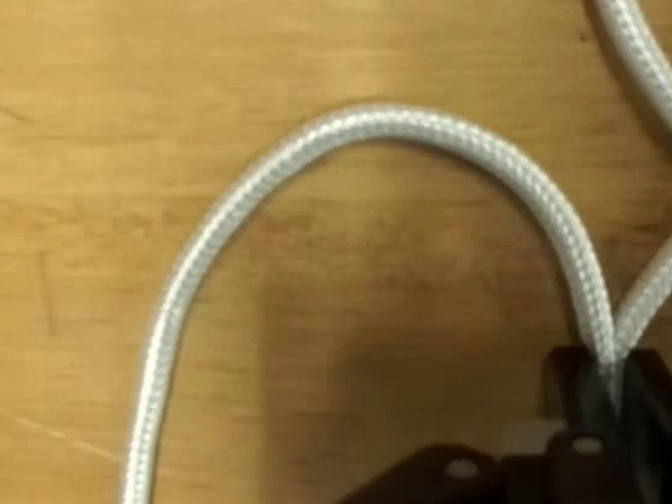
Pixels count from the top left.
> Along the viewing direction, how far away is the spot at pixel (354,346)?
Roughly 17.5 cm.
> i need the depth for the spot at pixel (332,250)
Roughly 17.0 cm.
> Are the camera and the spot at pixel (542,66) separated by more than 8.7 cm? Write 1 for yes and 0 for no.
1
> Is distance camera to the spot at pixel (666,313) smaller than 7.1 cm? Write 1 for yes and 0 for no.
0
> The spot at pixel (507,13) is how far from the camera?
Roughly 15.2 cm.
